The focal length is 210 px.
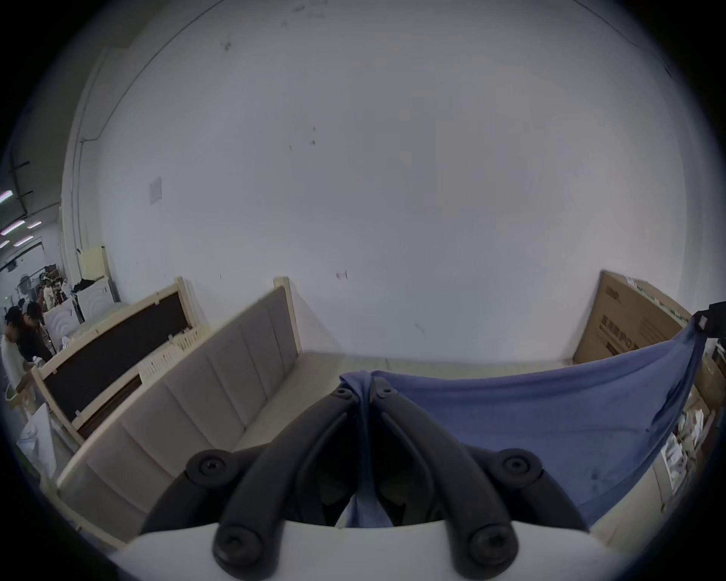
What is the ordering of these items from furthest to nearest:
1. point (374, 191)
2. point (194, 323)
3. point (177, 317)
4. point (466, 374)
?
point (194, 323)
point (177, 317)
point (466, 374)
point (374, 191)

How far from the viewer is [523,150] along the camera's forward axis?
0.541 metres

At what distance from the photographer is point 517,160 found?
565mm

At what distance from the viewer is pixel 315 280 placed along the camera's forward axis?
910mm

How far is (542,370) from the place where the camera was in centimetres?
75.2

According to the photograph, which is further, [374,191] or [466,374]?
[466,374]

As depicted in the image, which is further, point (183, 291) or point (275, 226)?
point (183, 291)

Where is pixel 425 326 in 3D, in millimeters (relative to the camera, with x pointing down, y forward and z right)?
(149, 891, 267)

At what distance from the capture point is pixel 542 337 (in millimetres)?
790

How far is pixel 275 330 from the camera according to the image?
2.674 feet

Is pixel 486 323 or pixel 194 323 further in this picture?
pixel 194 323

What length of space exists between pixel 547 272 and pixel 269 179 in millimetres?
1236

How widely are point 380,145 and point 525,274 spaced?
2.464ft

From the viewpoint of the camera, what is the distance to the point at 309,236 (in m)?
0.842

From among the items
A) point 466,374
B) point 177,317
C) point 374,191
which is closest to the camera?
point 374,191

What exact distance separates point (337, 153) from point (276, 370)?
88.8cm

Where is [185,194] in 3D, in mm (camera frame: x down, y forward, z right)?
(-550, 871, -1011)

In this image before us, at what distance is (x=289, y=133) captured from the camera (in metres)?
0.685

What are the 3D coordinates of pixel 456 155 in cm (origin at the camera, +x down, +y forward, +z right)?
(-48.1, 61.7, 32.9)

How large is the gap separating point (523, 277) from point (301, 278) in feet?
3.095

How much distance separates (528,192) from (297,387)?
119.8 centimetres

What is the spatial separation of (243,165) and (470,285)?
1.104 meters

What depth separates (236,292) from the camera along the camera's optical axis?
1.030 m
